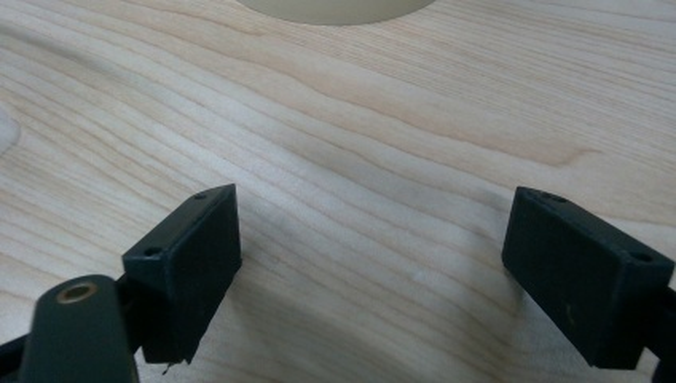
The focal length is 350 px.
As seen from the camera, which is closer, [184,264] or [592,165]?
[184,264]

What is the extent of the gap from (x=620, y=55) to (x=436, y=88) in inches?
3.17

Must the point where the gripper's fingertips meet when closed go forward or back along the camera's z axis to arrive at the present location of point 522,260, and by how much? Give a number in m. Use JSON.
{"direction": "back", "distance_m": 0.030}

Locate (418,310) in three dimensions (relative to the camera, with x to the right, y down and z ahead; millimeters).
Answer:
(22, 32, 94)

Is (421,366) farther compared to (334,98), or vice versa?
(334,98)

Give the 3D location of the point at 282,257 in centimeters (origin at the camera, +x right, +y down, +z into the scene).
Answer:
(-1.6, 1.9, 10.1)

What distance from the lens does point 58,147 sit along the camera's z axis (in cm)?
12.1

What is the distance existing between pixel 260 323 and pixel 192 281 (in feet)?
0.11

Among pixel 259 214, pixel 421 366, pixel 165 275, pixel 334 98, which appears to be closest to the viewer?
pixel 165 275

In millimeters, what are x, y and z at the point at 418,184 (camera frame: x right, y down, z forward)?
(26, -2, 113)

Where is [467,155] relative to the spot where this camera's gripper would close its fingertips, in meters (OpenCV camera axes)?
(0.036, -0.019, 0.006)

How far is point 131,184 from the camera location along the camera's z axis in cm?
11.3

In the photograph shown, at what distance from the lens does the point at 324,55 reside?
142mm

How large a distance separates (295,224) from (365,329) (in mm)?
36

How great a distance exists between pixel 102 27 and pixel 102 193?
0.284ft

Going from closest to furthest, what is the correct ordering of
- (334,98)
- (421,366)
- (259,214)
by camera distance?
(421,366), (259,214), (334,98)

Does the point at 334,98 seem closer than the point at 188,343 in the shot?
No

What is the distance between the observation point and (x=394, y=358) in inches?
3.49

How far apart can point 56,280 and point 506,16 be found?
0.19 metres

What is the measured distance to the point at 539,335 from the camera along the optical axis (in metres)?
0.09

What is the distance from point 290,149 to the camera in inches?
4.71

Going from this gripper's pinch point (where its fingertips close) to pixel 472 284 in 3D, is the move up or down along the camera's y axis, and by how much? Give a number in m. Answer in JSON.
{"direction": "down", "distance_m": 0.020}

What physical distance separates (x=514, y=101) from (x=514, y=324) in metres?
0.08

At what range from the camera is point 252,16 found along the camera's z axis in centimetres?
15.4

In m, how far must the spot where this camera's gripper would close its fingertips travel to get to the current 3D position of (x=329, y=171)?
0.02

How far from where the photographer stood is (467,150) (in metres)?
0.12

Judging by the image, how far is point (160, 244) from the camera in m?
0.06
